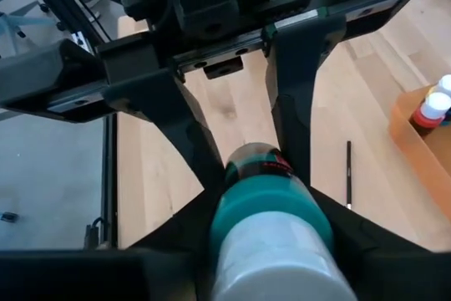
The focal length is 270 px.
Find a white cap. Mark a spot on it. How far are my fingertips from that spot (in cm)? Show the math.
Where the fingertips would meet: pixel (262, 195), depth ≈ 10.9 cm
White cap: pixel (438, 103), depth ≈ 32.9 cm
Ahead = object depth − fingertip depth = 32.9 − 10.9 = 22.0 cm
Right of the fingertips ≈ 23.8 cm
Down from the fingertips ≈ -7.4 cm
Straight-line distance = √(ahead² + right² + down²) = √(22.0² + 23.8² + (-7.4)²) = 33.2 cm
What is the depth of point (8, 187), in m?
1.55
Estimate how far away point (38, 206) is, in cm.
145.6
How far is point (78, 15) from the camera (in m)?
0.50
